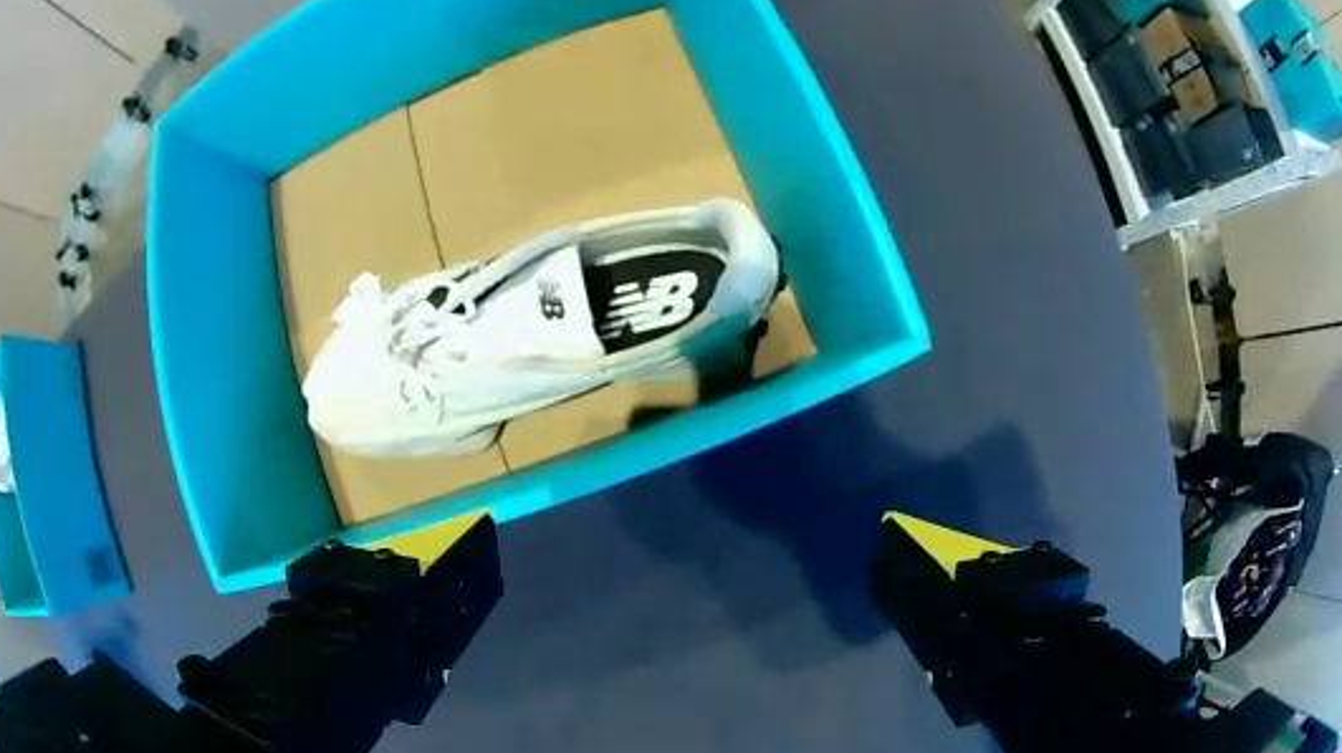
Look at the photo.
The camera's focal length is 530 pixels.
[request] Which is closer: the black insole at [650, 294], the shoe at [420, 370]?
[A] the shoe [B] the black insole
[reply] A
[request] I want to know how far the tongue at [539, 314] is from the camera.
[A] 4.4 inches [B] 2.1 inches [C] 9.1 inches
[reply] C
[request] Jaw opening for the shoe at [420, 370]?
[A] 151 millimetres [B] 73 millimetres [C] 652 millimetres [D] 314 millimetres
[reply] B
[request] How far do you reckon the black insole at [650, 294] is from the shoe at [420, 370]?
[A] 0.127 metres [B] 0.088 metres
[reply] A
